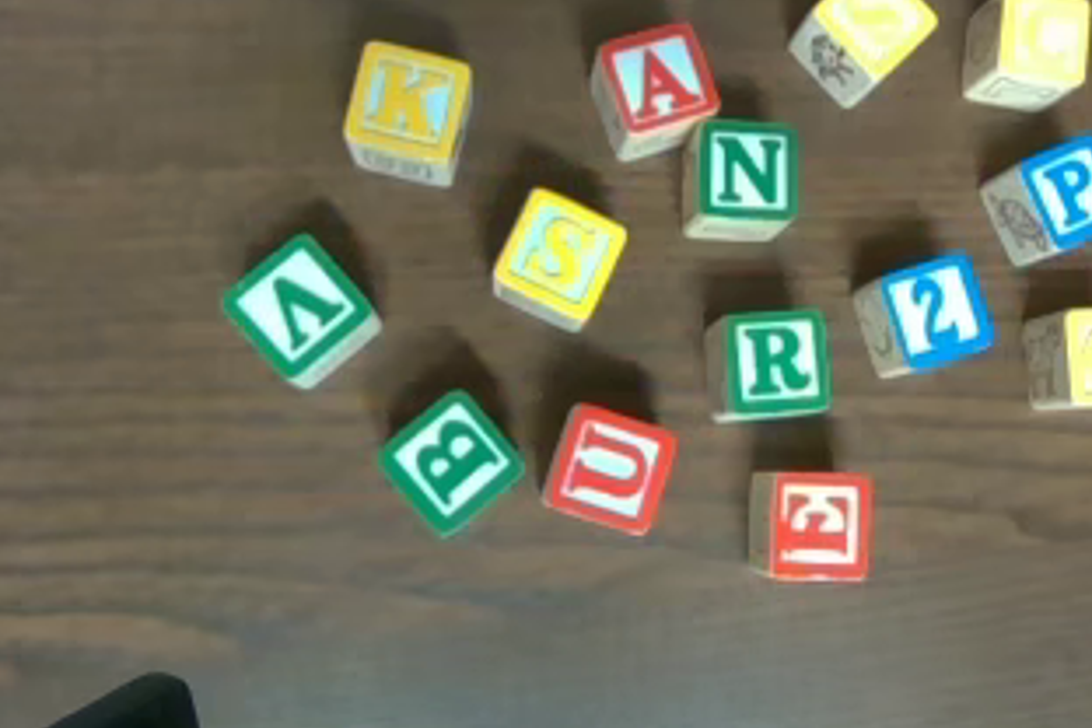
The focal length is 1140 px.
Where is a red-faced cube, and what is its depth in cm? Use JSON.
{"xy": [610, 460], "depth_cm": 31.9}
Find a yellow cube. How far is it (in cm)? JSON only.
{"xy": [547, 274], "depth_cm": 32.3}
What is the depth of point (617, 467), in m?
0.320
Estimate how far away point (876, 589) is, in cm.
36.1
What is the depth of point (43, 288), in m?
0.325
